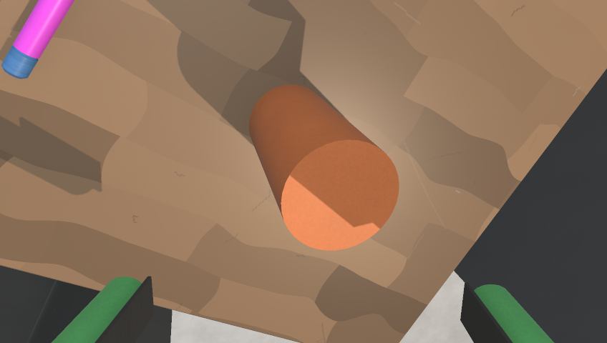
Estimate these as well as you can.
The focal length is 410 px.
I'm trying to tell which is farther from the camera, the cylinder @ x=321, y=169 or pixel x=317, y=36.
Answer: pixel x=317, y=36
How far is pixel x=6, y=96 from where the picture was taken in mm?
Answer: 136
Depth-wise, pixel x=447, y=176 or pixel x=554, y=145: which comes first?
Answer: pixel x=447, y=176
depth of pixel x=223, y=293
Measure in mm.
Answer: 189
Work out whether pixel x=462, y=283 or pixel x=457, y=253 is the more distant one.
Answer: pixel x=462, y=283
